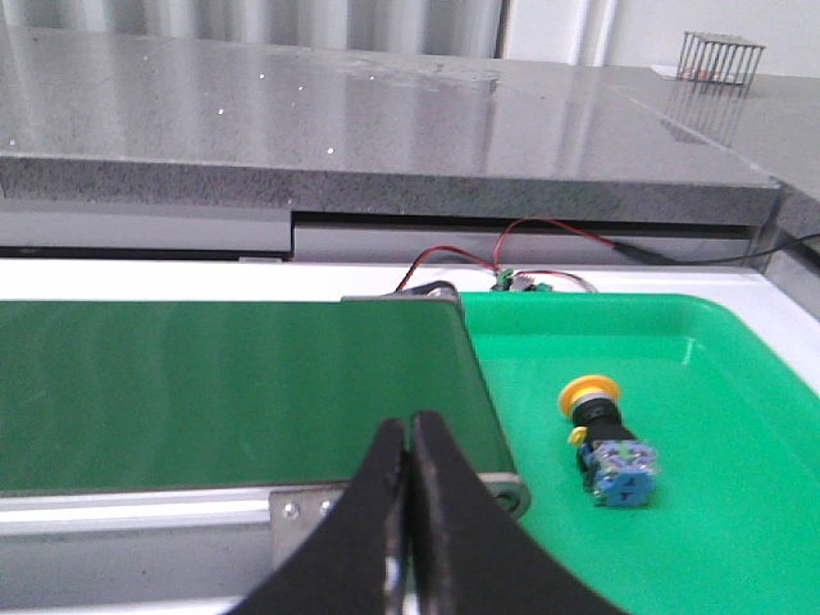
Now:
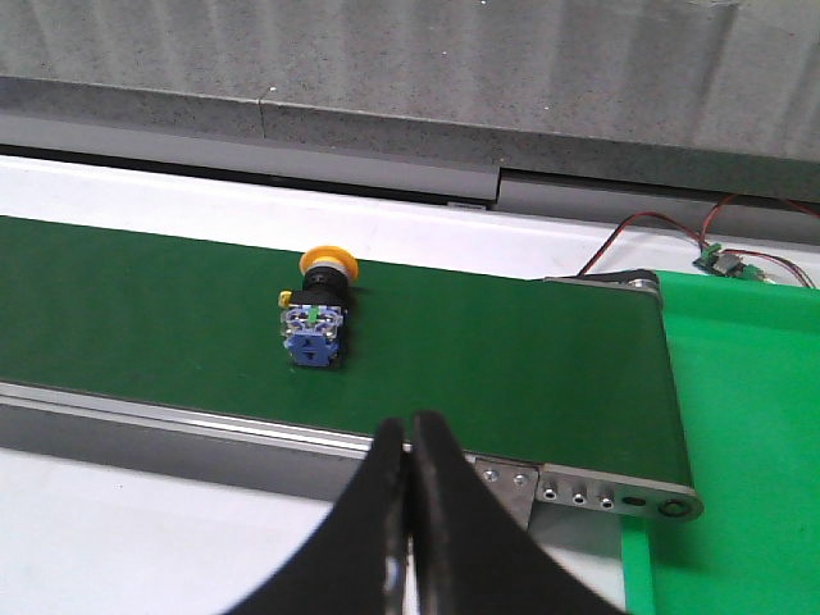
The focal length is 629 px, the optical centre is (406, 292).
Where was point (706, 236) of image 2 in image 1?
[500, 264]
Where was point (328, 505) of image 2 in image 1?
[82, 611]
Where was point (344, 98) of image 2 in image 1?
[102, 148]
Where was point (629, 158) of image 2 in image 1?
[416, 191]
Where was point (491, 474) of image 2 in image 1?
[292, 508]
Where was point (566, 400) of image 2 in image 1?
[374, 411]
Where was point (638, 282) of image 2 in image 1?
[437, 292]
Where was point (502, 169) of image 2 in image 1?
[293, 214]
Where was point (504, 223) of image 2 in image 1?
[302, 272]
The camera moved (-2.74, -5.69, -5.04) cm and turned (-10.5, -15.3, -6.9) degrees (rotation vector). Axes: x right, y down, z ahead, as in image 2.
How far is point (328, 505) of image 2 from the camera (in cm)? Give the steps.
Same point in image 1: (82, 611)
Lens distortion: small
Corrected for the turn = (82, 611) rotated by (10.5, 15.3, 6.9) degrees = (263, 430)
Disparity in y = 430 - 505 = -75 px
Pixels from centre = 430 - 292 = 138 px
Depth = (focal length * move down - pixels from centre * move ahead) / disparity = (629 * (-5.69) - 138 * (-5.04)) / (-75) = (-3579.01 - (-695.52)) / (-75) = -2883.49 / (-75) = 38.4 cm
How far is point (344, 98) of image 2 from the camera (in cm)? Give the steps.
Same point in image 1: (102, 148)
Lens distortion: small
Corrected for the turn = (102, 148) rotated by (10.5, 15.3, 6.9) degrees = (302, 12)
Disparity in y = 12 - 98 = -86 px
Pixels from centre = 12 - 292 = -280 px
Depth = (focal length * move down - pixels from centre * move ahead) / disparity = (629 * (-5.69) - (-280) * (-5.04)) / (-86) = (-3579.01 - 1411.2) / (-86) = -4990.21 / (-86) = 58.0 cm
